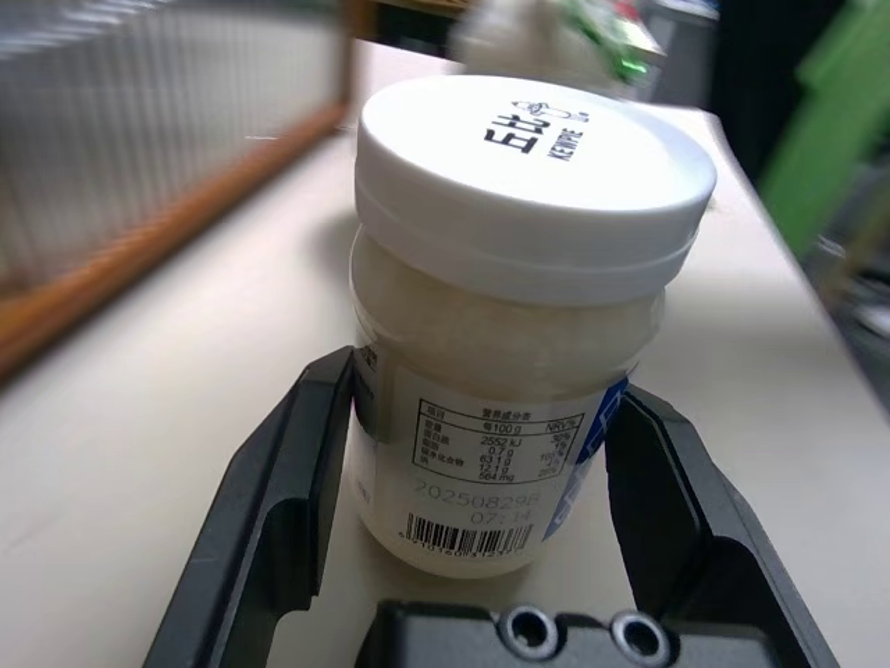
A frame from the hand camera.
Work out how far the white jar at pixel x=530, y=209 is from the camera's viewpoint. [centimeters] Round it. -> ~6 cm
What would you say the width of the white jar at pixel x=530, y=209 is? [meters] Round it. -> ~0.05 m
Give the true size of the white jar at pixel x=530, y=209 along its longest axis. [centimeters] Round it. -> ~10 cm
